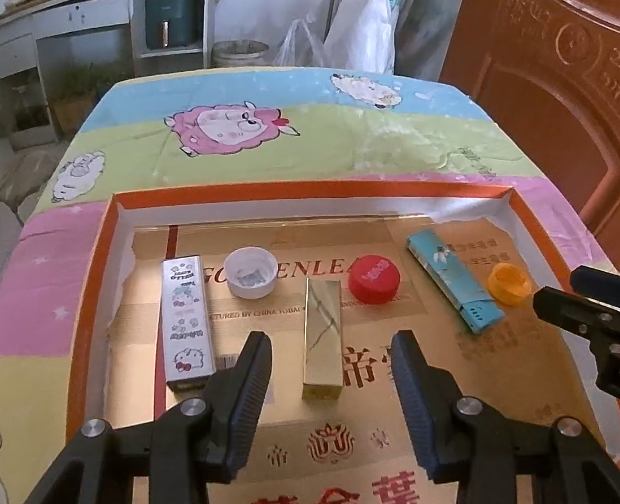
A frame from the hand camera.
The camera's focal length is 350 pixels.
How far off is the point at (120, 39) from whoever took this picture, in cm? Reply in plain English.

I'd estimate 127.9 centimetres.

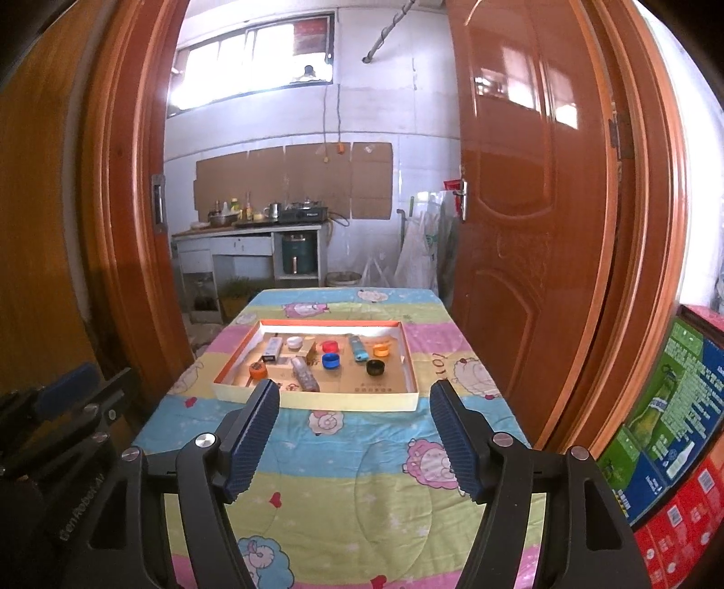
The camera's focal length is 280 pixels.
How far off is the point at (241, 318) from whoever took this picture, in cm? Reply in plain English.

I'd estimate 65.3 centimetres.

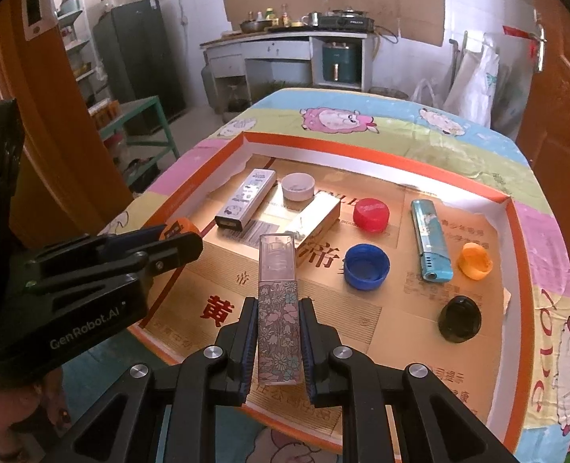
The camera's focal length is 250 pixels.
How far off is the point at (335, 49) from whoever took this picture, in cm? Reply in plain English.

I'd estimate 123.2 centimetres.

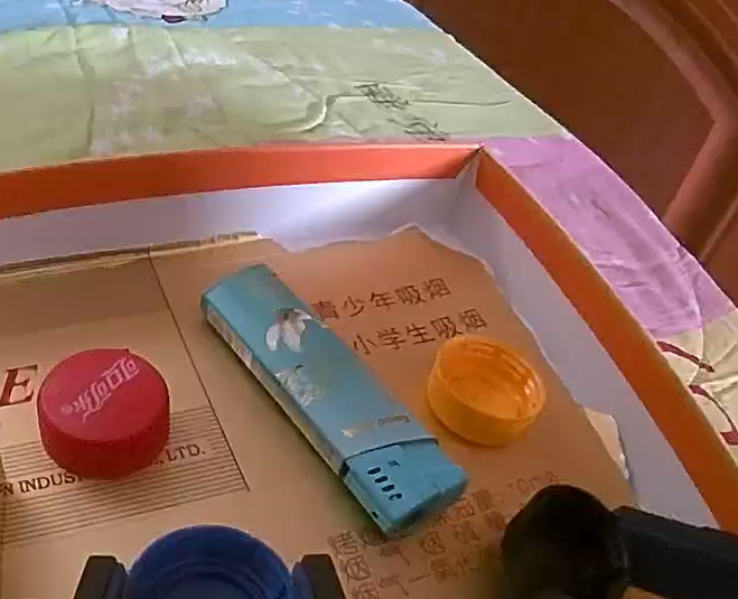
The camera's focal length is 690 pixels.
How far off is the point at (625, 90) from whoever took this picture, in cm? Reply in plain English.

I'd estimate 60.1 centimetres.

